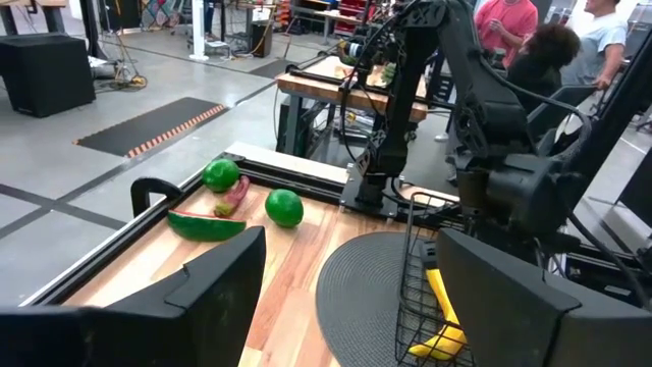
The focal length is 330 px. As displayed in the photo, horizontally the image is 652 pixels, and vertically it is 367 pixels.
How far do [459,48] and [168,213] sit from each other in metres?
0.545

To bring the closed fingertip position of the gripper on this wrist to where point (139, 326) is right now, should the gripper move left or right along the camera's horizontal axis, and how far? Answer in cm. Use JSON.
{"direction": "left", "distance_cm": 3.6}

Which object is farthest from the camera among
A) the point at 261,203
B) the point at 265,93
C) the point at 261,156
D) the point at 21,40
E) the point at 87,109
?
the point at 265,93

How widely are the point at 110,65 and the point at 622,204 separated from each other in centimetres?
532.0

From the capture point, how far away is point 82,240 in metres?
1.659

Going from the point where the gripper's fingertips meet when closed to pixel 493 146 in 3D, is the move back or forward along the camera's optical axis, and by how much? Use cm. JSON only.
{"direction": "forward", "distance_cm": 28.6}

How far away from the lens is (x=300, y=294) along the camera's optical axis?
1.678 feet

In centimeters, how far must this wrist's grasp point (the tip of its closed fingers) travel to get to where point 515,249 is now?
32.9

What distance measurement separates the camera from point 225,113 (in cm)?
342.4

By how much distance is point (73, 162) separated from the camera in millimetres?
2251

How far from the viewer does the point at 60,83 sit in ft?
9.207

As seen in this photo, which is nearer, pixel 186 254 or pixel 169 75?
pixel 186 254

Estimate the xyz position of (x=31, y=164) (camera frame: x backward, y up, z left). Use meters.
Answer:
(-2.156, 0.143, 1.963)

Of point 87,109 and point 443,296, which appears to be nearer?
point 443,296

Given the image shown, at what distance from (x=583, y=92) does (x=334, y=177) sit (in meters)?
2.178

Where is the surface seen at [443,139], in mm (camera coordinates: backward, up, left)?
(-3613, 516, -1267)

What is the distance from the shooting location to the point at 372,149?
0.673 meters

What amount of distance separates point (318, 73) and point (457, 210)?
1349 millimetres

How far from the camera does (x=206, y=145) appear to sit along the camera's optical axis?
2747mm

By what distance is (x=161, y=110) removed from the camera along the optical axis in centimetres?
325.3

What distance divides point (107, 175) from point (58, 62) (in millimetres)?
1386

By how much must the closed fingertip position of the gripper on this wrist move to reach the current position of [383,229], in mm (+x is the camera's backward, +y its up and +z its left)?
(-580, -72, -106)

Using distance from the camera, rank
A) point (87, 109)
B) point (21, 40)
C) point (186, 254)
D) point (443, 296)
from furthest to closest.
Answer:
point (87, 109) → point (21, 40) → point (186, 254) → point (443, 296)

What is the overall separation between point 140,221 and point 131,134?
257.8cm

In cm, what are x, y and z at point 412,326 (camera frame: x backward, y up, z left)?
(-48.5, -20.7, -12.4)

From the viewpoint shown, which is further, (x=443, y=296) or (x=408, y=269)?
(x=408, y=269)

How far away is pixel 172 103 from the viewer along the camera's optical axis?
3.460 meters
